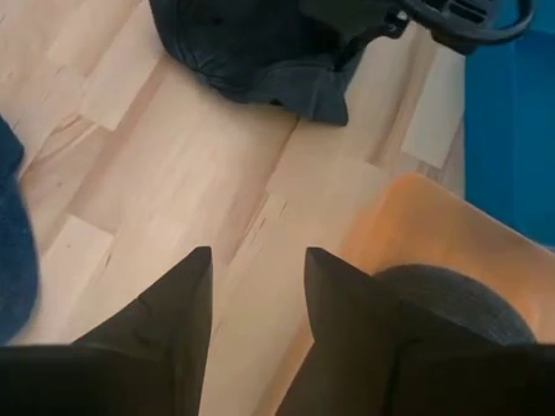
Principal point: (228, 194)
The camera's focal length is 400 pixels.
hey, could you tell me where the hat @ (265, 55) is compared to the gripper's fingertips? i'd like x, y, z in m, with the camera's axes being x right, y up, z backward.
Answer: 0.023, 0.136, -0.225
